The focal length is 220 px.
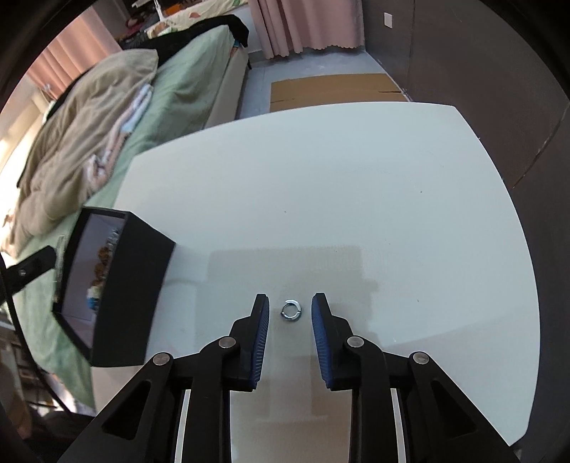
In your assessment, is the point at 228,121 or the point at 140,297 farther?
the point at 228,121

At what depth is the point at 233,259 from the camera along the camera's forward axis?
158 mm

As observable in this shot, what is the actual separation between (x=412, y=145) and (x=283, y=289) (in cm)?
16.7

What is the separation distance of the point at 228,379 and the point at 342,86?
1225 mm

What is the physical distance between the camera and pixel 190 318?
0.483 feet

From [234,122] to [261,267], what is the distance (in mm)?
175

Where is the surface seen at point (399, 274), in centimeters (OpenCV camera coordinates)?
(7.2, 1.9, 12.9)

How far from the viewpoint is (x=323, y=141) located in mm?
181

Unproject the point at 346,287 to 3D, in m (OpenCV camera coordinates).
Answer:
(0.037, 0.027, 0.134)

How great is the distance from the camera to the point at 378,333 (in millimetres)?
119

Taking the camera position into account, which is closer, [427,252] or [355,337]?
[355,337]

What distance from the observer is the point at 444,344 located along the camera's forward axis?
105 mm

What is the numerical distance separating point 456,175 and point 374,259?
0.11m

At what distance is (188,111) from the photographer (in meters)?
0.43

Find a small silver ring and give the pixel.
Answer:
(291, 311)

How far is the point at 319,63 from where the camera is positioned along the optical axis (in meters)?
1.03

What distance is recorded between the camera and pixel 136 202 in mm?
208

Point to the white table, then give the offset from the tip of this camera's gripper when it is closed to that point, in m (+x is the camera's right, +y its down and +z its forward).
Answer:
(338, 178), offset (0.039, -0.088, 0.034)

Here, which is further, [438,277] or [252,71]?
[252,71]
